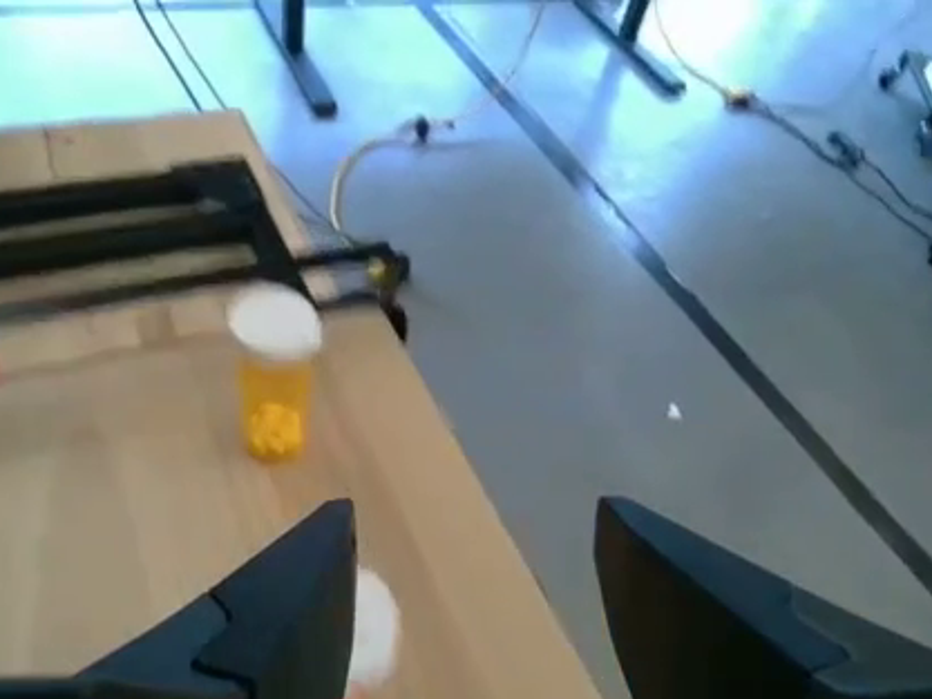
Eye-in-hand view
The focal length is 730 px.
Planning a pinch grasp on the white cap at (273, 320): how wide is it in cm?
about 3 centimeters
